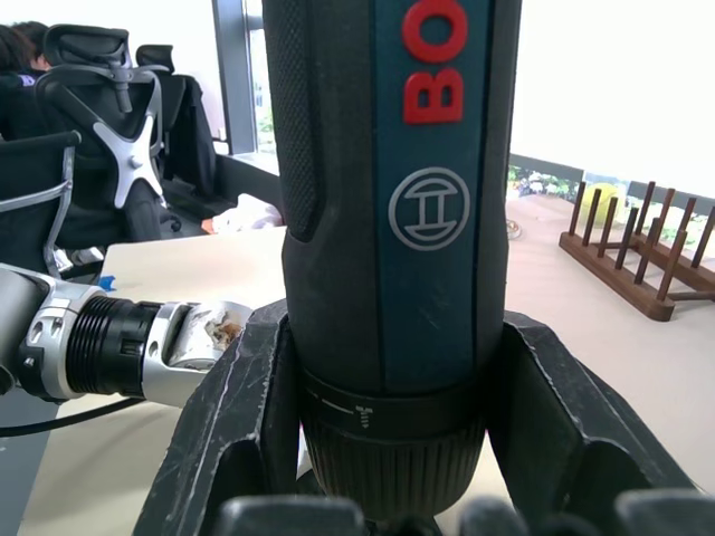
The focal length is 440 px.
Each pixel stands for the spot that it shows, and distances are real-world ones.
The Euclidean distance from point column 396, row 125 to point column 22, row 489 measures 12.8 inches.
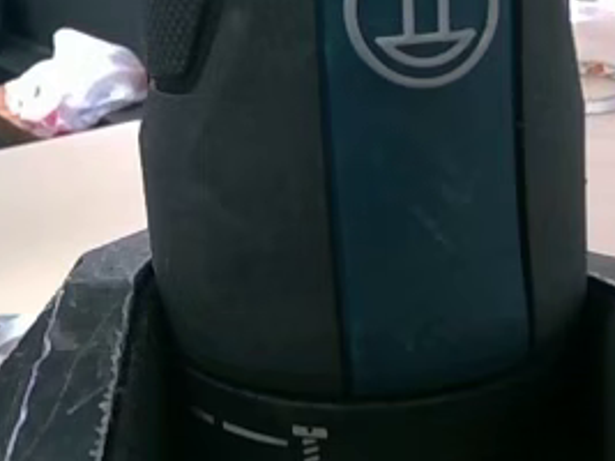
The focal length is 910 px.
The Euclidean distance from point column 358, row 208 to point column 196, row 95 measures 0.6 inches.
